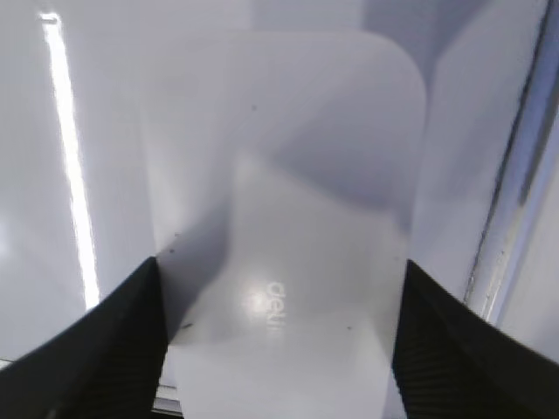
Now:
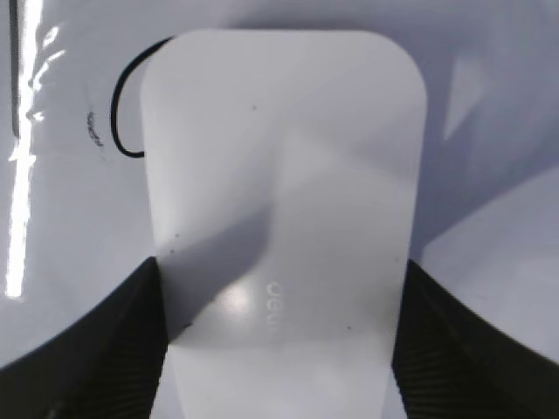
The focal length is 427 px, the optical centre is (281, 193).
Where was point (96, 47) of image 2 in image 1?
out of view
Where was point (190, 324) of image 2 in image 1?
moved
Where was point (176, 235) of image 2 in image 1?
moved
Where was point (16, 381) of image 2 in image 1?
on the gripper
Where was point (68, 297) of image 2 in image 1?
out of view
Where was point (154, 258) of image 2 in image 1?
on the gripper
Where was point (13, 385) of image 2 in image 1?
on the gripper
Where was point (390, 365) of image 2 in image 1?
on the gripper
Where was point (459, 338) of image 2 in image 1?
on the gripper
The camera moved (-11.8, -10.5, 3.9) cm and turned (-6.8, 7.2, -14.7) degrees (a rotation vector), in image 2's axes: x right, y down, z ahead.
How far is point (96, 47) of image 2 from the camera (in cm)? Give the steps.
Same point in image 1: out of view, so can't triangulate
Depth: about 11.9 cm
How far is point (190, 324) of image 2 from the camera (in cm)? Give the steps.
Same point in image 1: it moved, so can't triangulate
Depth: about 11.2 cm
